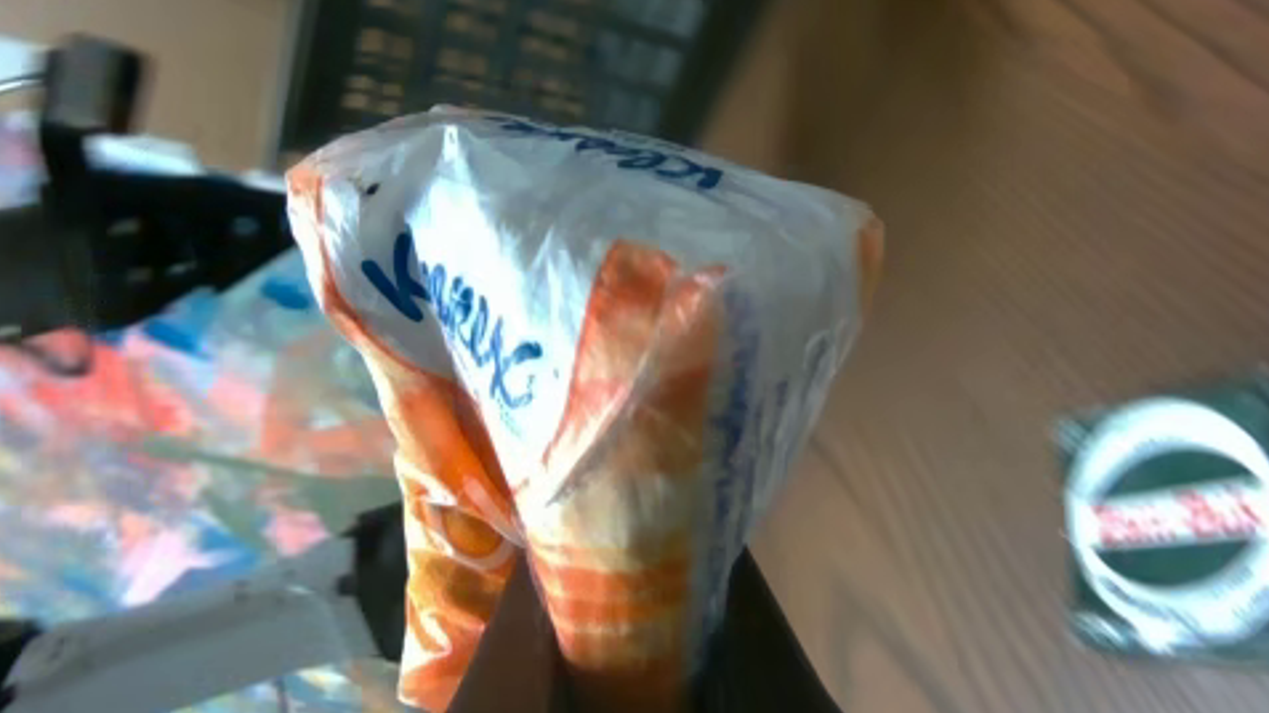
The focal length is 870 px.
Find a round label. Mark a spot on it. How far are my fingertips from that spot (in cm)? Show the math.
Where the fingertips would meet: at (607, 616), depth ≈ 9.5 cm
Round label: at (1182, 514), depth ≈ 20.6 cm
Ahead = object depth − fingertip depth = 20.6 − 9.5 = 11.1 cm
Right of the fingertips ≈ 13.8 cm
Down from the fingertips ≈ 1.7 cm
Total distance = √(ahead² + right² + down²) = √(11.1² + 13.8² + 1.7²) = 17.8 cm
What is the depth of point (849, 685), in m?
0.340
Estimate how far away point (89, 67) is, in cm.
38.0
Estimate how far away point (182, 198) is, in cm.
38.2
